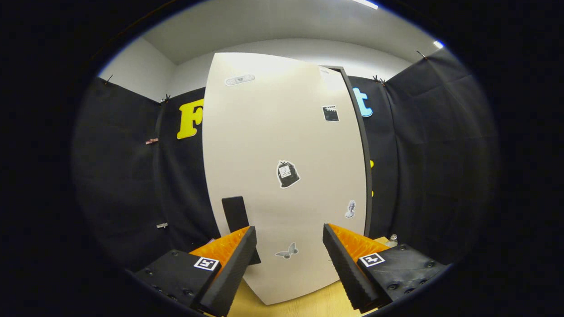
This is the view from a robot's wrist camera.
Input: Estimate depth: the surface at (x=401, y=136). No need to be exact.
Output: 83 centimeters
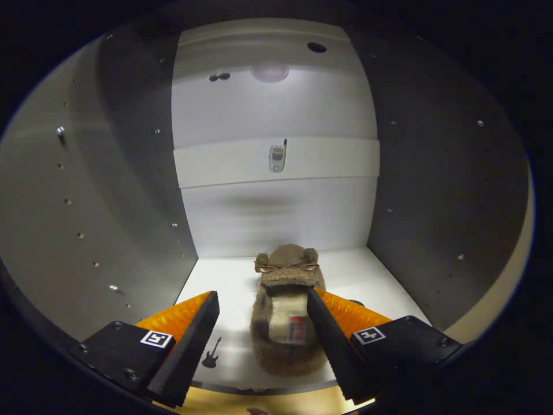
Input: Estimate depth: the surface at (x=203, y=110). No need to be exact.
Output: 25 centimeters
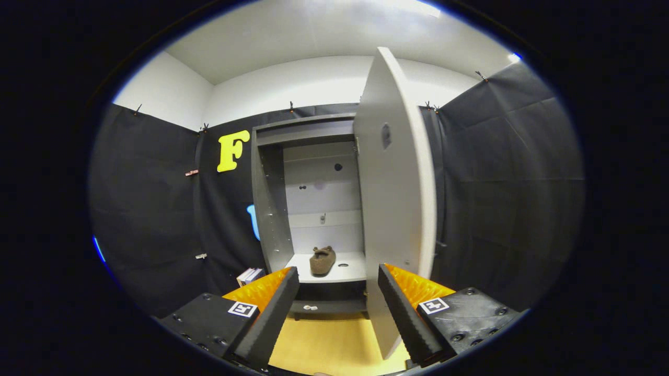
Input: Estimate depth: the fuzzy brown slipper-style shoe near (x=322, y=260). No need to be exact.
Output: 60 centimeters
